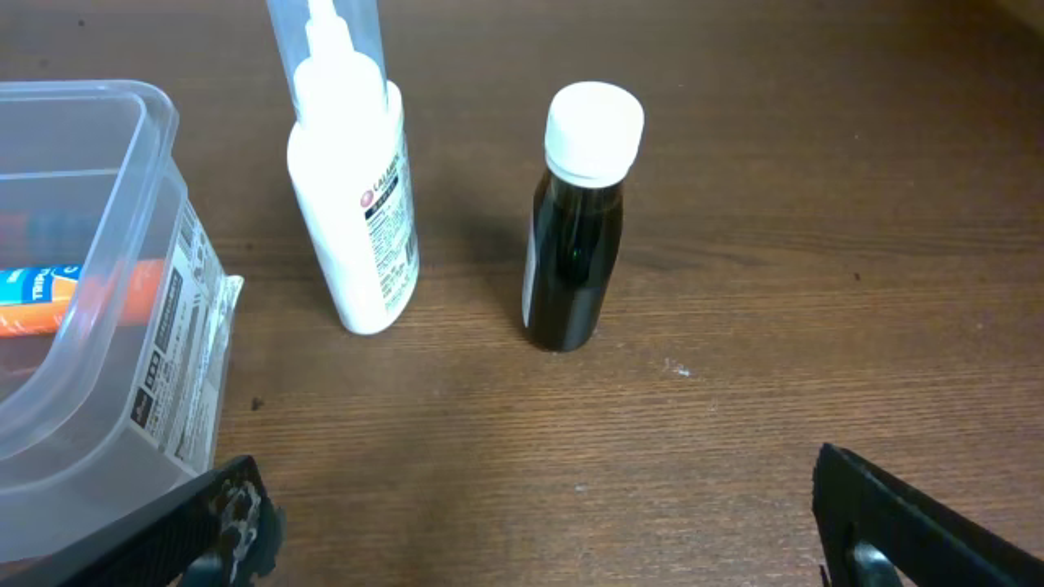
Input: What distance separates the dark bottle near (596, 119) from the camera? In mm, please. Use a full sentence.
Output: The distance between the lens and the dark bottle near (596, 119) is 163 mm.
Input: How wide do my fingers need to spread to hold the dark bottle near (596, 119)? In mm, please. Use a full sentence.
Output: To grasp the dark bottle near (596, 119), the gripper must open about 32 mm.
